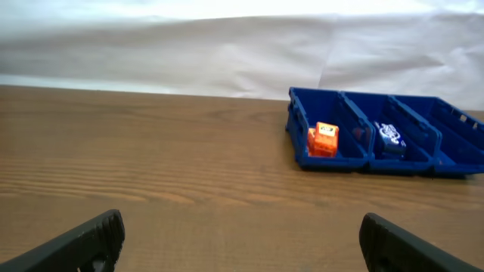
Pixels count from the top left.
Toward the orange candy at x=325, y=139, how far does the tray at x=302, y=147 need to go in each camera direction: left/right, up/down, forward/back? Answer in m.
right 0.038; up 0.013; forward 0.006
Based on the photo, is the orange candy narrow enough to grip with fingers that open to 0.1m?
Yep
